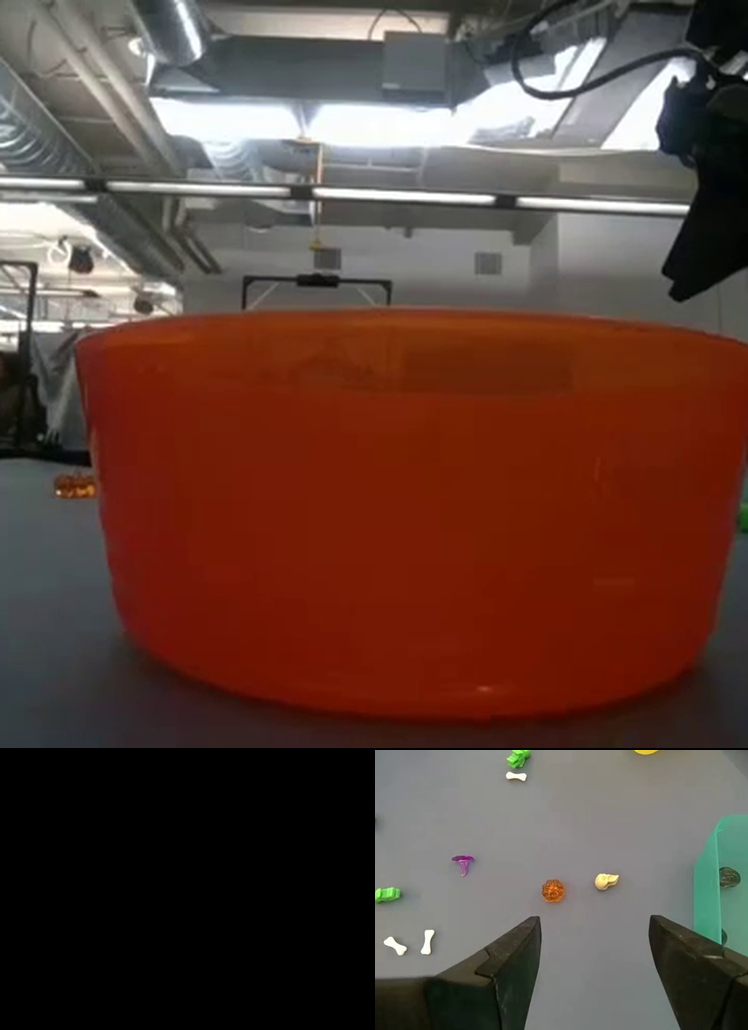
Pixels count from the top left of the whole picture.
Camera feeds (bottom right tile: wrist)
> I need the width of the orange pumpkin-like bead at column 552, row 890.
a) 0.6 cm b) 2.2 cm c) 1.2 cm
b
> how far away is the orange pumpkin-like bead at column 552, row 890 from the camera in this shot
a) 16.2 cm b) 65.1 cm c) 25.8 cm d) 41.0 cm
c
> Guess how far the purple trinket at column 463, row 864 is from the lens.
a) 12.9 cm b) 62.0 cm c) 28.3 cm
c
